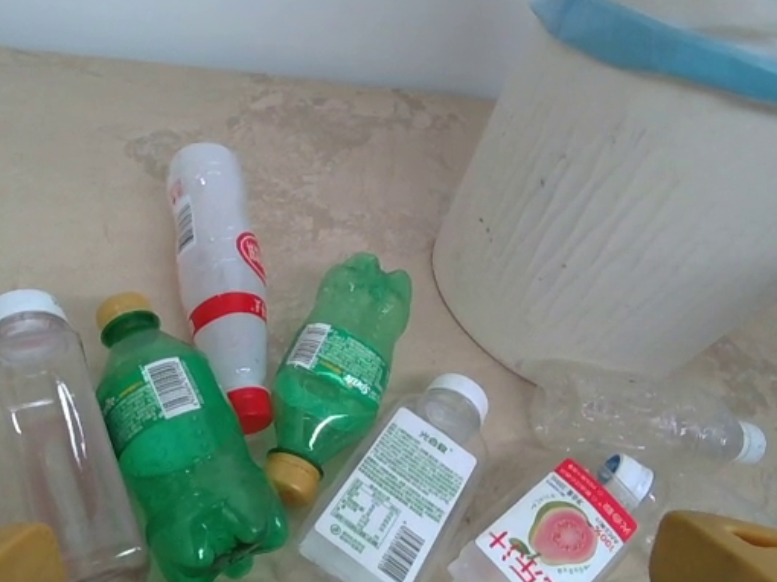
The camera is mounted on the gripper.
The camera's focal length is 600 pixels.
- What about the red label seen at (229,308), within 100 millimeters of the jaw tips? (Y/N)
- N
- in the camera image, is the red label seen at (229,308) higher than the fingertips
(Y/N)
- Y
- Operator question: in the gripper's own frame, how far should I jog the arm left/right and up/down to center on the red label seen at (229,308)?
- 71 millimeters to the left, 71 millimeters down
